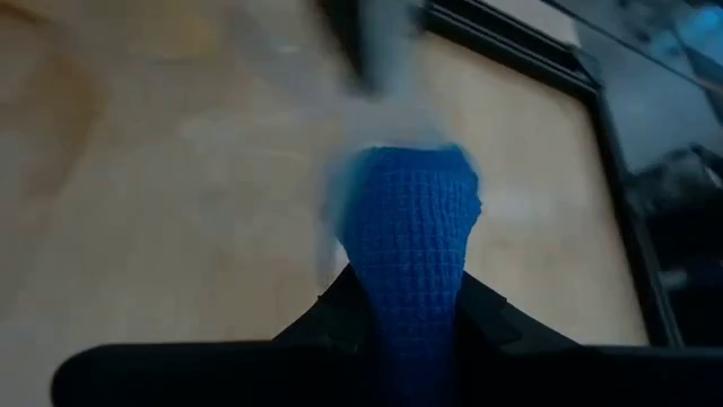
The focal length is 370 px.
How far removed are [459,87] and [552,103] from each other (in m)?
0.15

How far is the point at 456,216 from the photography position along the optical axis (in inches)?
3.42

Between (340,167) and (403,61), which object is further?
(403,61)

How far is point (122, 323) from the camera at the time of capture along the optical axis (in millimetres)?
200

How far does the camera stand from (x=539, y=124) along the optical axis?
441 mm

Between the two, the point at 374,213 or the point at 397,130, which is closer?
the point at 374,213

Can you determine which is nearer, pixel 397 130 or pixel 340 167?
pixel 340 167

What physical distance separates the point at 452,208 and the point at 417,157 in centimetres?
1.5

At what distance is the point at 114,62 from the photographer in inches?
9.93

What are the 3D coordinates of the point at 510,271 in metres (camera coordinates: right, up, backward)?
(0.131, -0.060, -0.331)

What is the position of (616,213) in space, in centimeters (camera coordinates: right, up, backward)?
(30.2, -0.9, -43.6)

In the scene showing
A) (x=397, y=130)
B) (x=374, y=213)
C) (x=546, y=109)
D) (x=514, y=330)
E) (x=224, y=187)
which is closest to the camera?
(x=514, y=330)

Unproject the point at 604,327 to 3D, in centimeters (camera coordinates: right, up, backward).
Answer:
(23.5, -11.9, -35.5)

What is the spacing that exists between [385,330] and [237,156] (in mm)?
222

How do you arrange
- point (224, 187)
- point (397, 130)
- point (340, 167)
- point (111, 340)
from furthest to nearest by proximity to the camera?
point (397, 130) > point (340, 167) > point (224, 187) > point (111, 340)

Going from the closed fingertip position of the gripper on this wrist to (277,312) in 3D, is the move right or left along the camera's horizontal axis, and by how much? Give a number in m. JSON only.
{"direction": "left", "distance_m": 0.068}

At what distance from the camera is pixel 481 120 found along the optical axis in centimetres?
39.8

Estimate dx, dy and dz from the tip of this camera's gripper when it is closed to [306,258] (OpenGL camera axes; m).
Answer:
(-0.052, -0.019, -0.148)

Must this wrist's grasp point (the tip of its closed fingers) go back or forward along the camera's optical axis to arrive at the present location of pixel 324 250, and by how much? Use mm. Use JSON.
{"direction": "forward", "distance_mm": 156}

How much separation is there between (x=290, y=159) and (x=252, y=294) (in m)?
0.10

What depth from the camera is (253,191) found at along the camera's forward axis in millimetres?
260

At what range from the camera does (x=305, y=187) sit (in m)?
0.28

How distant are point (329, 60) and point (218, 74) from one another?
103mm

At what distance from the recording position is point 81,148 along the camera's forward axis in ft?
0.73

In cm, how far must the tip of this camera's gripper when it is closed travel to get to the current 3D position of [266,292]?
15.4

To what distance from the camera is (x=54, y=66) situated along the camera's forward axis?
0.23m

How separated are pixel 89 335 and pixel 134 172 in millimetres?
98
